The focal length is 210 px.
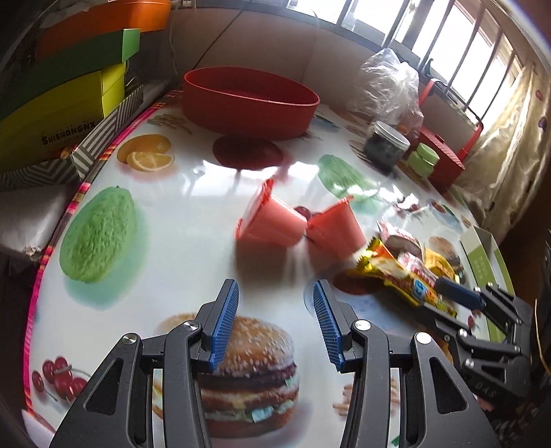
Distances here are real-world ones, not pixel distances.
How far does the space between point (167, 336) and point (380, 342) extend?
0.08 meters

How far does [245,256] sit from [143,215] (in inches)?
3.53

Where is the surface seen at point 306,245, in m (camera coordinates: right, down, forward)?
(0.027, 0.012, 0.174)

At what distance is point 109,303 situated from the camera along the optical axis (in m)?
0.10

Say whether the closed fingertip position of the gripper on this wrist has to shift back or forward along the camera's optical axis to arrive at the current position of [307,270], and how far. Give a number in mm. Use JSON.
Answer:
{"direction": "forward", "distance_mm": 29}

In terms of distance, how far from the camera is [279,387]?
10.5 centimetres

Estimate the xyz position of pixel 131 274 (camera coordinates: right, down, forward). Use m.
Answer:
(-0.097, 0.029, 0.119)

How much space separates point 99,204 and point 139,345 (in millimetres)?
143

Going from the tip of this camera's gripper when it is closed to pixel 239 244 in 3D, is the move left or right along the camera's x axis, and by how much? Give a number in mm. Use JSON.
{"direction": "left", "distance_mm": 26}

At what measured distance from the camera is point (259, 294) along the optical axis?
0.14 meters

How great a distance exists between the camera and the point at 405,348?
0.208ft

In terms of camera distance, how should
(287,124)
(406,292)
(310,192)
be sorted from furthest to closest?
(287,124)
(310,192)
(406,292)

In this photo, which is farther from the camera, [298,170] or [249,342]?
[298,170]

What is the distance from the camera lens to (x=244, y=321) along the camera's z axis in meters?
0.12

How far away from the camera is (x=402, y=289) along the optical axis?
0.15 meters

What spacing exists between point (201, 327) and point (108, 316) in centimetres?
8.2

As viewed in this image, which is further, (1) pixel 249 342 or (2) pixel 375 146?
(2) pixel 375 146

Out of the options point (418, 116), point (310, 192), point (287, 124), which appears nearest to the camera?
point (310, 192)

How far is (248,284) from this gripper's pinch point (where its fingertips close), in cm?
2.0

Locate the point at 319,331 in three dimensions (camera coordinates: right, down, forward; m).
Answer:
(0.031, 0.069, 0.133)

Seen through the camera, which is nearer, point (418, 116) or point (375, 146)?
point (375, 146)

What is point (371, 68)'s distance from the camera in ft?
1.00

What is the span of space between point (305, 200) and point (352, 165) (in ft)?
0.42

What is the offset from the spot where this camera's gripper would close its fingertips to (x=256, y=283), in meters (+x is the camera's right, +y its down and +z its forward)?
(-0.012, 0.001, 0.012)

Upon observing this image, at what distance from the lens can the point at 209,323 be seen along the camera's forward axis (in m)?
0.08

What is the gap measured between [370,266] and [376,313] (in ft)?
0.13

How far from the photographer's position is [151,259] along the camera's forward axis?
0.13 metres
